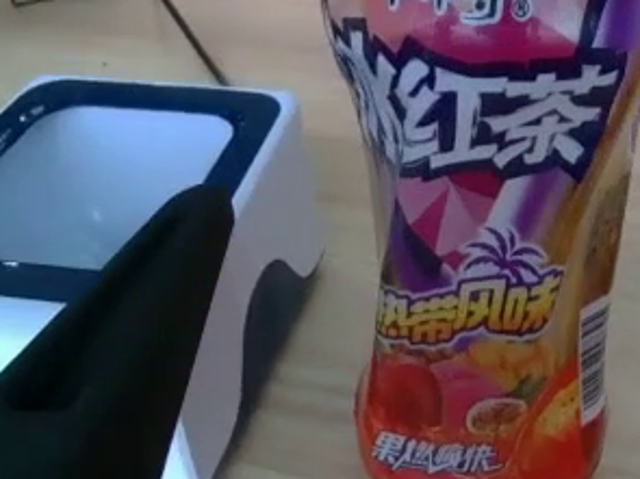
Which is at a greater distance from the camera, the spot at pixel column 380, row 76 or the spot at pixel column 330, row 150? the spot at pixel column 330, row 150
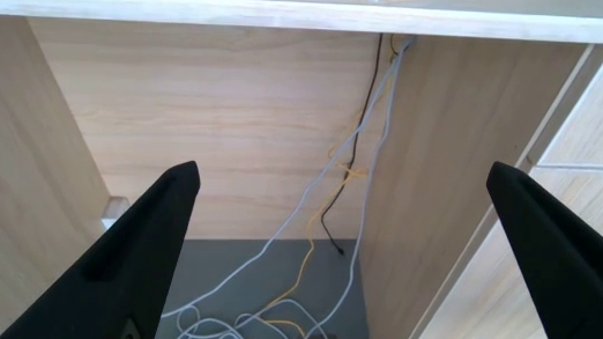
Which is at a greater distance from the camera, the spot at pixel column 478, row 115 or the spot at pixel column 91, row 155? the spot at pixel column 91, row 155
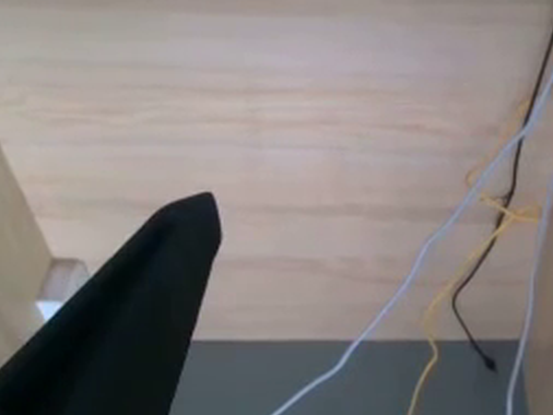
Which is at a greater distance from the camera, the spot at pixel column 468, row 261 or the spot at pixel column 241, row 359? the spot at pixel column 241, row 359
